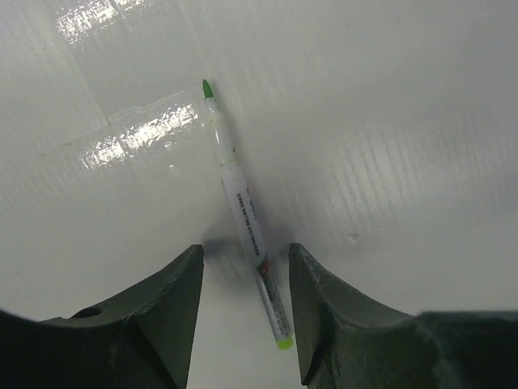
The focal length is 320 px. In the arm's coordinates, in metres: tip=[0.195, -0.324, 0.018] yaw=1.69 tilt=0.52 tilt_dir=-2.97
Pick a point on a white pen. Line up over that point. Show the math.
White pen: at (232, 176)
Spot straight below the gripper: (245, 250)
Offset right in the picture ~ -0.005 m
Offset up in the picture ~ 0.036 m
Picture right, in the arm's axes = (cos(yaw), sin(yaw)) = (cos(1.69), sin(1.69)) = (-0.119, 0.993)
Picture up, in the arm's axes = (-sin(yaw), cos(yaw)) = (-0.993, -0.119)
Move = offset right * picture right + offset up * picture up = -0.005 * (-0.119, 0.993) + 0.036 * (-0.993, -0.119) = (-0.035, -0.009) m
Target = tip + move = (0.195, -0.324) + (-0.035, -0.009) = (0.160, -0.333) m
Distance to move = sqrt((-0.035)**2 + (-0.009)**2) = 0.036 m
Lined up already (within 0.02 m)? 0.036 >= 0.02, so no
